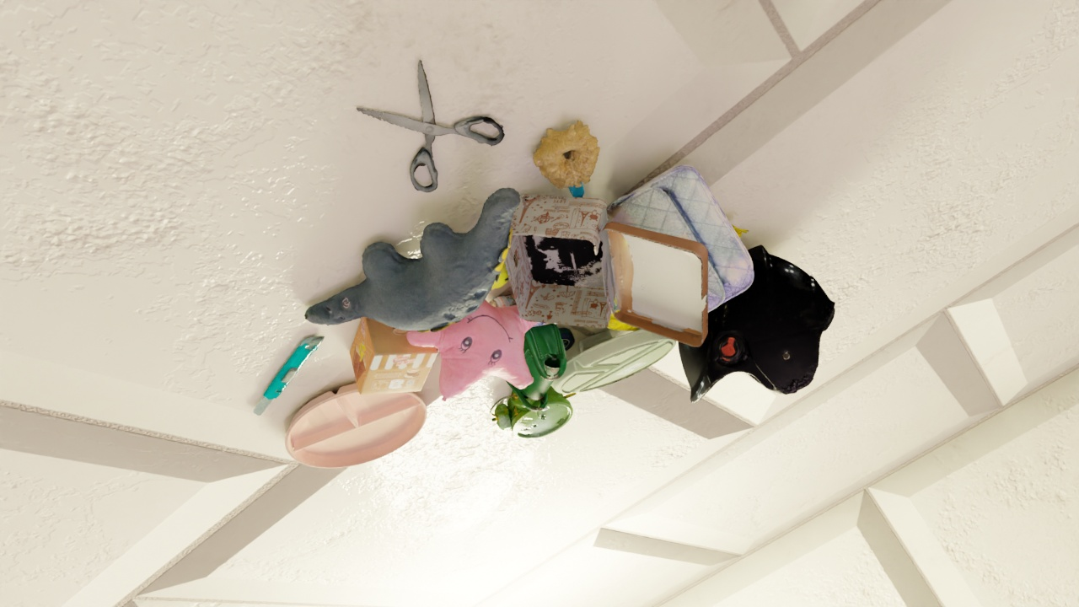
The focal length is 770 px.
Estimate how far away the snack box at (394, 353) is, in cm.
110.4
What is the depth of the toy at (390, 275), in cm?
97.4
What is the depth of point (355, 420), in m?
1.247
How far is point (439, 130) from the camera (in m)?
0.859
